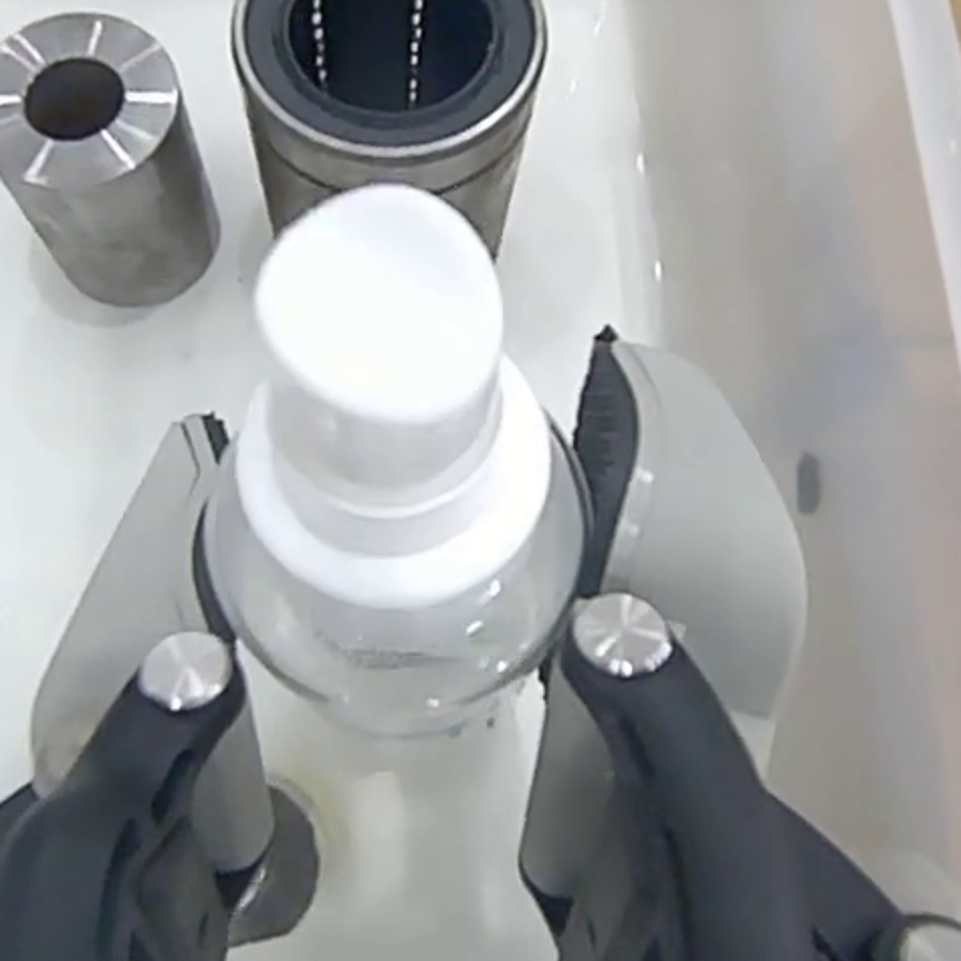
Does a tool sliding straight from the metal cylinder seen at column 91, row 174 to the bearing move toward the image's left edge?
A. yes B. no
B
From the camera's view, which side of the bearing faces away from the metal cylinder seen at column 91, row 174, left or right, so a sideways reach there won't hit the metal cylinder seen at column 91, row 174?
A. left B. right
B
